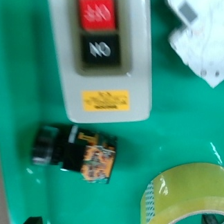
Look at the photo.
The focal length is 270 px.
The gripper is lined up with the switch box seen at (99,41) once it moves 14 mm to the left and 108 mm up.
